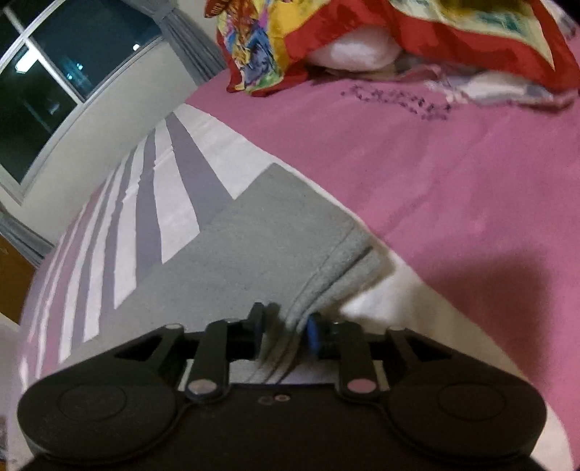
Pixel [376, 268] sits 14.3 cm from the camera.
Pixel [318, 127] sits 28.4 cm from the camera.
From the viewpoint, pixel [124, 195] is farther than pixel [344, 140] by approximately 31.7 cm.
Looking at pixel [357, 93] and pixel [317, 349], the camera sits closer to pixel [317, 349].
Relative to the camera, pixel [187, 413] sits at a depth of 4.6 cm.
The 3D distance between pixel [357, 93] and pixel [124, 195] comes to 55.7 cm.
